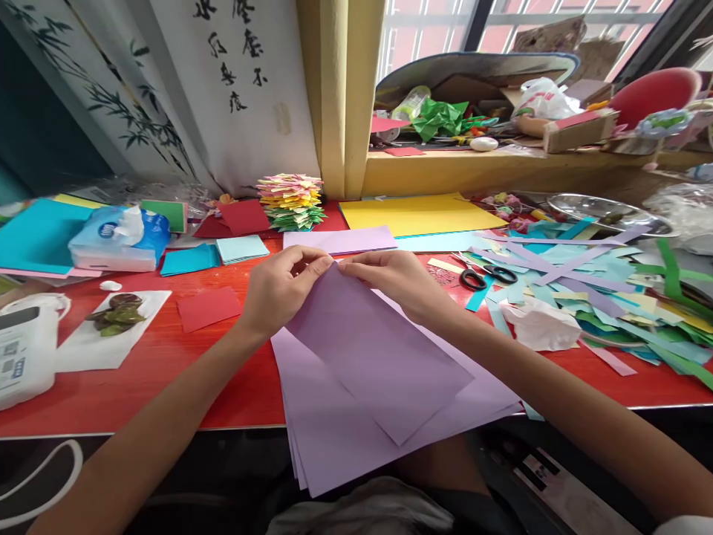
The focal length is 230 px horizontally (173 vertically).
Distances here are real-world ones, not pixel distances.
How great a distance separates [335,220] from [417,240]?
19.0 centimetres

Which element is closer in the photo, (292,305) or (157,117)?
(292,305)

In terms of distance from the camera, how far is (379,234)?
1.512ft

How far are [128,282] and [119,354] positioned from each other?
0.166 meters

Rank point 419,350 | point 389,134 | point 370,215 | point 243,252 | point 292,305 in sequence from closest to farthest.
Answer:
point 292,305 < point 419,350 < point 243,252 < point 370,215 < point 389,134

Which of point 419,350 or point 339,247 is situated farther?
point 339,247

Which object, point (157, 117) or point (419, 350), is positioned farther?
point (157, 117)

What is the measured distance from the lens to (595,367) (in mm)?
267

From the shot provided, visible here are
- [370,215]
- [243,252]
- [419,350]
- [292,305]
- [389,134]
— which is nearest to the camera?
[292,305]

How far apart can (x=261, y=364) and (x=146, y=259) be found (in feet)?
0.956

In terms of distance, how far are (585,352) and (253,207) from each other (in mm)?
555

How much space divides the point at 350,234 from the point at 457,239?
7.99 inches

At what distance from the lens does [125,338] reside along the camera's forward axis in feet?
0.886

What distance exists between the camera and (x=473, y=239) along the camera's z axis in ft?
1.515

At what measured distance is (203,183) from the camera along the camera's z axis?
0.532 metres

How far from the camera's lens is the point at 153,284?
1.144ft

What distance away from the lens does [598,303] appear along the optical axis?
0.315 meters

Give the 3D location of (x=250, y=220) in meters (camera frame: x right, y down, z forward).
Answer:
(-0.204, -0.120, 0.441)

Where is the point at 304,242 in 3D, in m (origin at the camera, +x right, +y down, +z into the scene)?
(-0.099, -0.063, 0.437)

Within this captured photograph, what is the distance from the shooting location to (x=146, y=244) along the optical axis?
1.138ft

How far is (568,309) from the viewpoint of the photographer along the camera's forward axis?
31.7 cm

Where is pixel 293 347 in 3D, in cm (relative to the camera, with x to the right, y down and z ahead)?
(-7.0, 11.8, 25.3)

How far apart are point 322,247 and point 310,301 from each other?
0.210 meters
